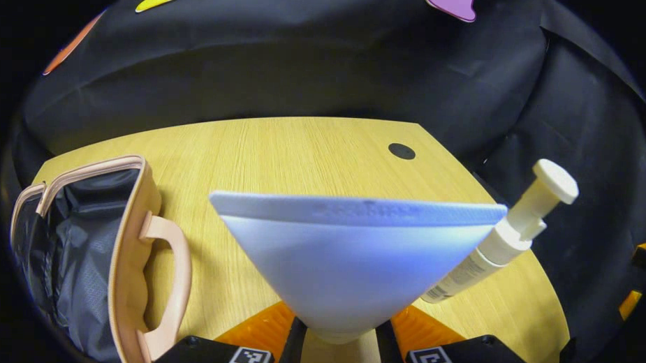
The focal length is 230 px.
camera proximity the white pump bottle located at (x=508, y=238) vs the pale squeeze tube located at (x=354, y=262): The pale squeeze tube
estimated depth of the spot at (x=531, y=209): 9.0 cm
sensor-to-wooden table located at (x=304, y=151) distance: 35.5 cm
